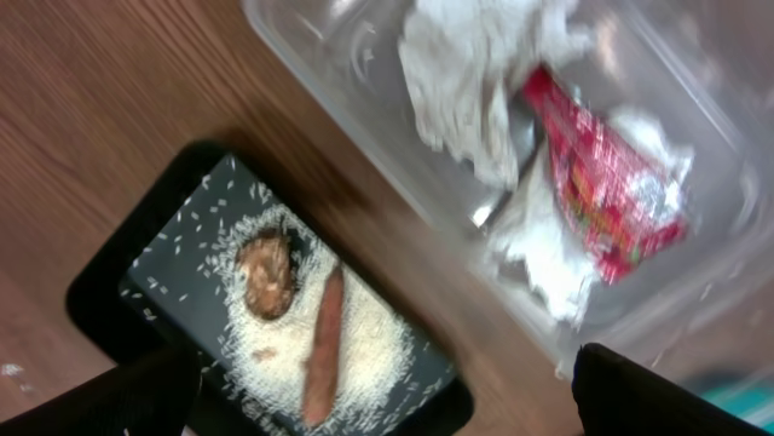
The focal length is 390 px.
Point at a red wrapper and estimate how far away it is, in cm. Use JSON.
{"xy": [617, 195], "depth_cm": 23.5}
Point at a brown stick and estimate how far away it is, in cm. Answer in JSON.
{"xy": [323, 359], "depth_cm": 29.3}
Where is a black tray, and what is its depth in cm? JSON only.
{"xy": [127, 331], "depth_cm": 32.0}
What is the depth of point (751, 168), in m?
0.261
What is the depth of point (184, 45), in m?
0.287
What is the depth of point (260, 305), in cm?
29.8
